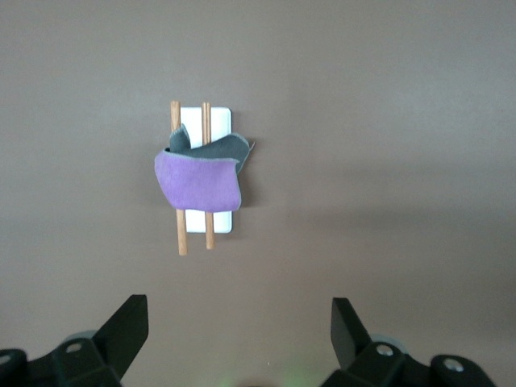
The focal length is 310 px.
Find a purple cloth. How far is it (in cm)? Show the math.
Position in the image: (203, 185)
Opposite edges: (157, 178), (238, 186)
Size in pixels = √((238 − 157)² + (186 − 178)²) = 81 px
True size ≈ 12.9 cm
Depth = focal length × true size / size in pixels = 310 × 12.9 / 81 = 49.4 cm
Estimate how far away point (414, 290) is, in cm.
63.4
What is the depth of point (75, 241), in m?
0.648
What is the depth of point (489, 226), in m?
0.602
